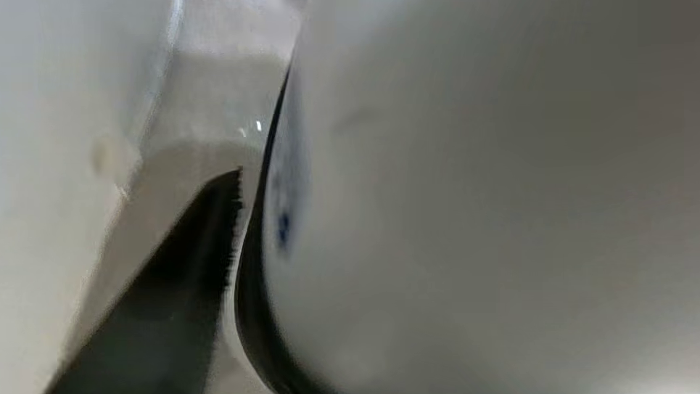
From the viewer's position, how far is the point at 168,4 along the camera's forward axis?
0.906 ft

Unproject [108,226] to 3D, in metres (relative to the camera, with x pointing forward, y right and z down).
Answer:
(0.228, -0.123, 0.014)

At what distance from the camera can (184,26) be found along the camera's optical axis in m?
0.276

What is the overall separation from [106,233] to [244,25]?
14.8 centimetres

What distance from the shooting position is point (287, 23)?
0.959 feet

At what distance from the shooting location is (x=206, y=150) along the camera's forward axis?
0.253 m

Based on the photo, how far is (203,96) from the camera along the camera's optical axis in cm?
26.4

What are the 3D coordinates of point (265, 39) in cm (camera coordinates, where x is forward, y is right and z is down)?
(28.4, -5.2, -9.6)

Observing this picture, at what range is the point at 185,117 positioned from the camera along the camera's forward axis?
0.257 m

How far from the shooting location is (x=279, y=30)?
0.949 feet

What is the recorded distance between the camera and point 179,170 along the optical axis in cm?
24.7

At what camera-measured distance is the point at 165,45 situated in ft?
0.878

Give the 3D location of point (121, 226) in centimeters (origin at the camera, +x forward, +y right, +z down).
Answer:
(23.0, -11.8, 1.5)
